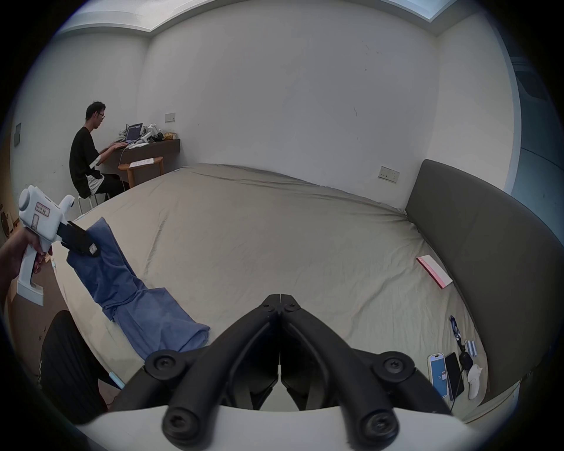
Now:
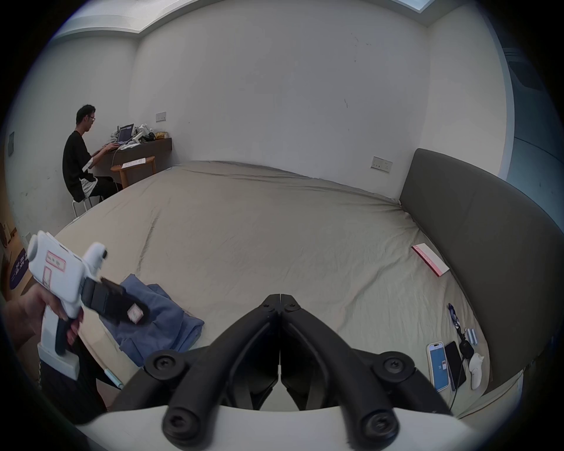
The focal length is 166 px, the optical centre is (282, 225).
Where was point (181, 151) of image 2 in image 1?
[190, 152]
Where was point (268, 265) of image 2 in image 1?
[277, 274]
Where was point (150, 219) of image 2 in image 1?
[158, 221]
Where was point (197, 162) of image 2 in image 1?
[205, 165]
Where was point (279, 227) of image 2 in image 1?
[287, 236]
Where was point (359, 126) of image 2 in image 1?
[368, 136]
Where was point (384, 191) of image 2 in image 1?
[390, 201]
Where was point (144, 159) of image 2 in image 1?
[152, 160]
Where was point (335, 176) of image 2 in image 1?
[342, 185]
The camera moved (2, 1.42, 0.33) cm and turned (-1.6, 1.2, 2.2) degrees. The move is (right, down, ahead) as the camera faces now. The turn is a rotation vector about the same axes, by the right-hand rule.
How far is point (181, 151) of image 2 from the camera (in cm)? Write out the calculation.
In image 1: (190, 152)
Lens distortion: too large to triangulate
Estimated depth ≈ 140.8 cm
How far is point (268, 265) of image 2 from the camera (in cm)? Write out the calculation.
In image 1: (277, 274)
Lens distortion: small
Without the rotation = (277, 274) rotated by (1.6, -1.2, -2.2) degrees = (275, 269)
Disparity in x = 275 − 268 = 7 px, too small to triangulate
Estimated depth ≈ 48.1 cm
